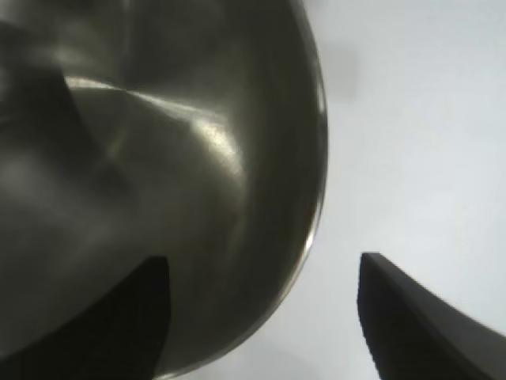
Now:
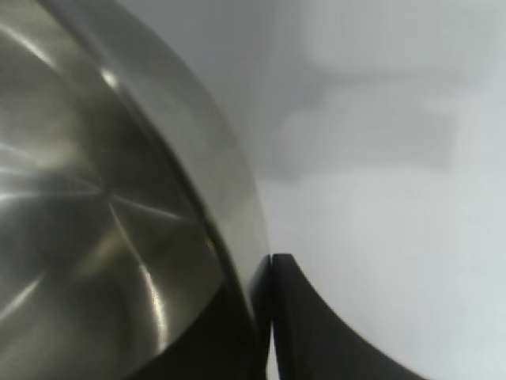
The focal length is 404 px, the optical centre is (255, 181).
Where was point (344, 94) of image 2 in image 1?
out of view
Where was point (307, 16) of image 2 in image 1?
out of view
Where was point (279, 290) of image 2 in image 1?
on the gripper
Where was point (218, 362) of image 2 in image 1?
on the gripper
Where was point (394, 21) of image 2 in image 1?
out of view
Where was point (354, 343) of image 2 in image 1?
on the gripper
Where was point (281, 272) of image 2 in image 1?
on the gripper
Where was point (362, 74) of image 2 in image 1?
out of view
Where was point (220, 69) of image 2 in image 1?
out of view
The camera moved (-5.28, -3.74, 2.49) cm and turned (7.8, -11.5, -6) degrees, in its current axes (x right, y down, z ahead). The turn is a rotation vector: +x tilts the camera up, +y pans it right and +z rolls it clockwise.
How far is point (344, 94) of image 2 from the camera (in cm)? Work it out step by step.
Same point in image 1: out of view, so can't triangulate
Estimated depth: about 18.2 cm
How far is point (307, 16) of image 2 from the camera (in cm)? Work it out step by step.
Same point in image 1: out of view, so can't triangulate
Estimated depth: about 18.2 cm
